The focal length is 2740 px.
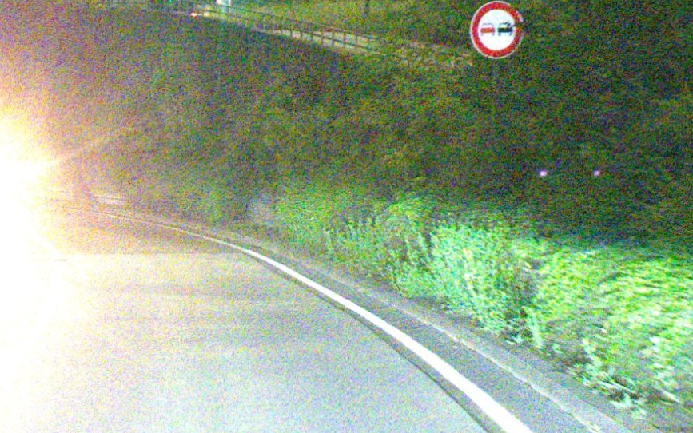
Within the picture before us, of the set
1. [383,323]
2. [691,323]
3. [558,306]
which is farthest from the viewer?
[383,323]

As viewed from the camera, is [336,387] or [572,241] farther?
[572,241]

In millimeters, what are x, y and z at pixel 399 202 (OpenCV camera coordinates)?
(717, -195, 37416)

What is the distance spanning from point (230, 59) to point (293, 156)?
19.2 meters

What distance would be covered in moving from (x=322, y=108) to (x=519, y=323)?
2815cm

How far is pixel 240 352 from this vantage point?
2111 centimetres

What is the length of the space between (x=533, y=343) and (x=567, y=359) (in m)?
1.51

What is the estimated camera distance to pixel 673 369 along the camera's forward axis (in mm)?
16557

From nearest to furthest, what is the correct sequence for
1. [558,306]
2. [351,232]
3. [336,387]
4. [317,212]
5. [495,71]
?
[336,387] → [558,306] → [495,71] → [351,232] → [317,212]

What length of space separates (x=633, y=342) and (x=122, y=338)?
666cm

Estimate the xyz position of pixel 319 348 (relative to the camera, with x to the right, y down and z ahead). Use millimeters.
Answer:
(-214, 1042, 21776)

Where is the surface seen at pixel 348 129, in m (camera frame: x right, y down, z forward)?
(0.04, -1.47, 46.47)

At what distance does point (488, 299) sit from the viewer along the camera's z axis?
23.9m

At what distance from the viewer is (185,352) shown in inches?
829

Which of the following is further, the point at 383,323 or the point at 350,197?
the point at 350,197

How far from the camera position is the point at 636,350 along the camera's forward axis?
1704 centimetres

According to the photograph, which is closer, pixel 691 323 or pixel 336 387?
pixel 691 323

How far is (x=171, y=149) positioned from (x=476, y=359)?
49957mm

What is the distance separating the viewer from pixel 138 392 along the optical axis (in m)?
17.6

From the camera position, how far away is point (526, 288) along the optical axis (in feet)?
79.2

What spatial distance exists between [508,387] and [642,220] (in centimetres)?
140

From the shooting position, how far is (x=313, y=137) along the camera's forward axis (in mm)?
46925

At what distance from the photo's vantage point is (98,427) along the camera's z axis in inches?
602
